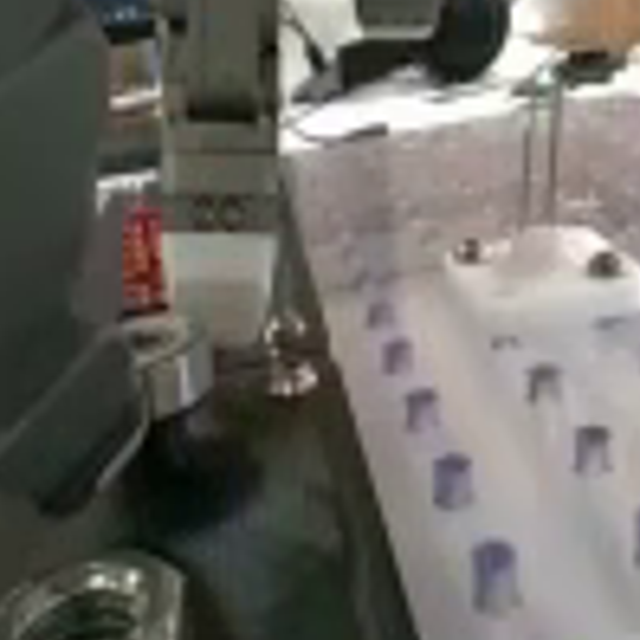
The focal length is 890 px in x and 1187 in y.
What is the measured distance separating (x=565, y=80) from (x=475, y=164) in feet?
1.999

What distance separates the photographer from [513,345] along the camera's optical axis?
19.0cm

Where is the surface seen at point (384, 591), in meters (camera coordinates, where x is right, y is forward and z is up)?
(0.008, 0.111, -0.026)

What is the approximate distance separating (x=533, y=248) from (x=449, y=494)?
8.5 centimetres

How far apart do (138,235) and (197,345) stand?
0.210 feet

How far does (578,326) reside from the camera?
19.4 cm

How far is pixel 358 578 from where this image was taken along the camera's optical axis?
115mm

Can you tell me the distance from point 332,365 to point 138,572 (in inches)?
3.40

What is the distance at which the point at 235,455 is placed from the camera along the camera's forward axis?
0.486ft

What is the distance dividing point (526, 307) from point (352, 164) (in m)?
0.191

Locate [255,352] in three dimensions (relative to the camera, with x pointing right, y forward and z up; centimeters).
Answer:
(-1.2, 16.6, -0.5)

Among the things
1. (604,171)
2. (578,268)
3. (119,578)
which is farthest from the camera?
(604,171)

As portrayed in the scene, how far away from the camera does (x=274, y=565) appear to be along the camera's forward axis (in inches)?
4.71

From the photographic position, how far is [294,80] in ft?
3.876

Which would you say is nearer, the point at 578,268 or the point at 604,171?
the point at 578,268

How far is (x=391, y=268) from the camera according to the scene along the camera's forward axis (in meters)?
0.247

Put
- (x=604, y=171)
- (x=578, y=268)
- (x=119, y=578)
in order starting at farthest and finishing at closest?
(x=604, y=171), (x=578, y=268), (x=119, y=578)

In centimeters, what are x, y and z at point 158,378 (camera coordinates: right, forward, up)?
(-2.5, 13.9, -0.7)

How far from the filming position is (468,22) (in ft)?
3.227

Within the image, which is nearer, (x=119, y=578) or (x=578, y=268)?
(x=119, y=578)

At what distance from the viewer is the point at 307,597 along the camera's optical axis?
11.3 centimetres
